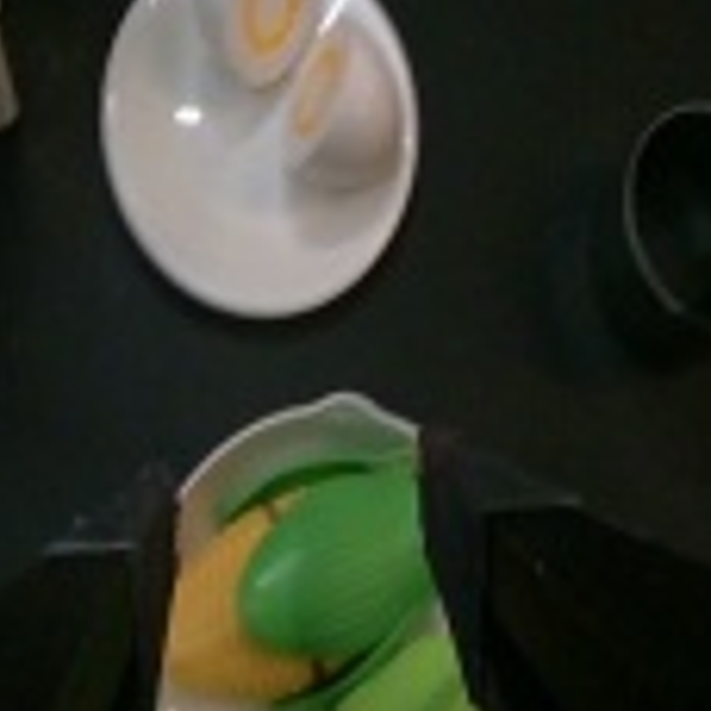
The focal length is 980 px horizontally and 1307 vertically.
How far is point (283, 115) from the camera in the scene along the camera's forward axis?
0.965 ft

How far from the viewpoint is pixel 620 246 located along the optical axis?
284 mm

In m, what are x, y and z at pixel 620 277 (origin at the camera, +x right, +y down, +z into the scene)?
(0.076, -0.017, 0.288)

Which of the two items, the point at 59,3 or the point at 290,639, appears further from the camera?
the point at 59,3

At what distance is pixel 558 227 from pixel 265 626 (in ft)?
0.45

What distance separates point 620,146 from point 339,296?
9.9 cm

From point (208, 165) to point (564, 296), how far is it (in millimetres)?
112

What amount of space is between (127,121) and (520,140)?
12.2cm

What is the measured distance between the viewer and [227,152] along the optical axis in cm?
29.2

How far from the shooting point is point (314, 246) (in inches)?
11.33

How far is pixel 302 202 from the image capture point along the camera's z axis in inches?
11.45

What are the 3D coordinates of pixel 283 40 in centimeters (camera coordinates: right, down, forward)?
(-2.2, -7.1, 29.1)

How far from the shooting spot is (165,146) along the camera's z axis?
288mm

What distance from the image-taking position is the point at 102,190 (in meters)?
0.28

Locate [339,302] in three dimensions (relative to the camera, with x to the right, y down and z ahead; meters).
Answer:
(-0.005, -0.012, 0.291)

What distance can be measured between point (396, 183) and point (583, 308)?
64 mm

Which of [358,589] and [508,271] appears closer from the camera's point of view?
[358,589]

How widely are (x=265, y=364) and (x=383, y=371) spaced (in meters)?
0.04

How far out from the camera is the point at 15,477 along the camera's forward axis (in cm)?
26.3

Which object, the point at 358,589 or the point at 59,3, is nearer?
the point at 358,589

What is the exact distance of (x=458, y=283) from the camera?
0.30 meters
